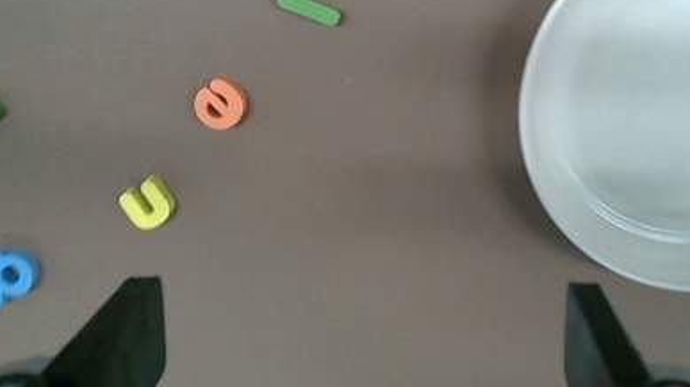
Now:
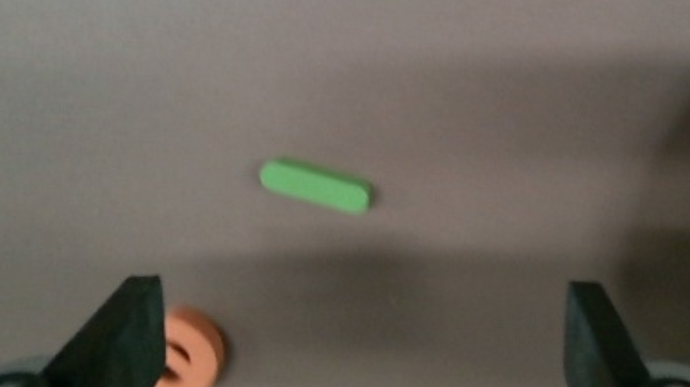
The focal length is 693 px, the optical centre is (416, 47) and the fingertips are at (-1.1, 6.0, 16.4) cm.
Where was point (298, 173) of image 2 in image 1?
out of view
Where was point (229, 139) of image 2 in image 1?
out of view
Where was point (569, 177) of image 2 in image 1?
[462, 11]
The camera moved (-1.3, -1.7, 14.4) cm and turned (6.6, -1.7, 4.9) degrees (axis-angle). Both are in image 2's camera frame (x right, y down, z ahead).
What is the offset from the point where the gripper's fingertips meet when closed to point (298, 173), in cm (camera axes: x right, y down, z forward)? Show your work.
In image 1: out of view, so can't triangulate
Depth: about 20.7 cm
Right of the camera = (x - centre x) * depth / focal length = (298 - 416) * 20.7 / 693 = -3.5 cm
Down from the camera = (y - centre y) * depth / focal length = (173 - 47) * 20.7 / 693 = 3.8 cm
Offset = (right, down, depth) - fingertips = (-3.5, 3.8, 20.7) - (-1.1, 6.0, 16.4) = (-2.4, -2.2, 4.3) cm
Is that point where the fingertips would close? no
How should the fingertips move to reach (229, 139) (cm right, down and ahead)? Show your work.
In image 1: out of view, so can't triangulate
Depth: about 21.1 cm
Right of the camera = (x - centre x) * depth / focal length = (229 - 416) * 21.1 / 693 = -5.7 cm
Down from the camera = (y - centre y) * depth / focal length = (139 - 47) * 21.1 / 693 = 2.8 cm
Offset = (right, down, depth) - fingertips = (-5.7, 2.8, 21.1) - (-1.1, 6.0, 16.4) = (-4.6, -3.2, 4.7) cm
Is that point where the fingertips would close? no
